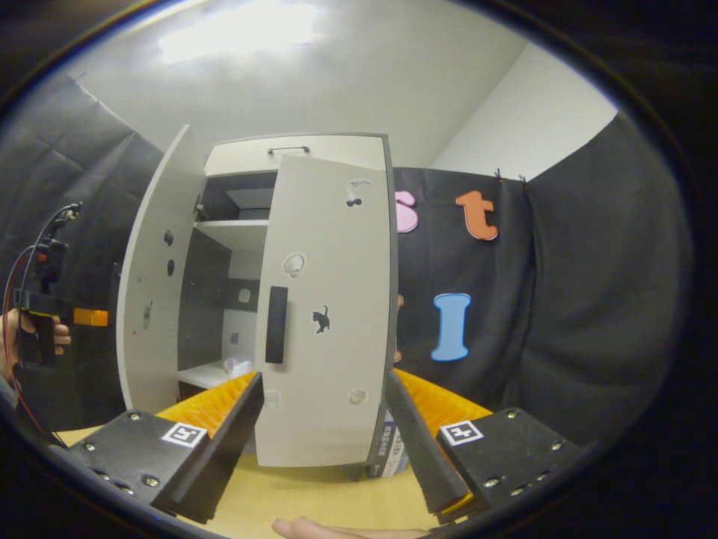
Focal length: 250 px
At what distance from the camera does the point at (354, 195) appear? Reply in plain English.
Relative to the camera, the point at (354, 195) sits at a depth of 53.5 cm.
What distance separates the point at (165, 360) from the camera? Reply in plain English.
The depth of the point at (165, 360) is 37.2 cm.
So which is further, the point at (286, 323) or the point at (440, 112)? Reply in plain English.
When the point at (286, 323) and the point at (440, 112) are compared by camera distance, the farther is the point at (440, 112).
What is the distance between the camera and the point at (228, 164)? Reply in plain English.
The range from the camera to the point at (228, 164) is 54.9 cm.
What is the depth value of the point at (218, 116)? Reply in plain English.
Along the camera's viewing axis, the point at (218, 116) is 128.3 cm out.
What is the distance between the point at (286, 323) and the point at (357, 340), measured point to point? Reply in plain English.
Straight-line distance, the point at (286, 323) to the point at (357, 340): 14.5 cm.
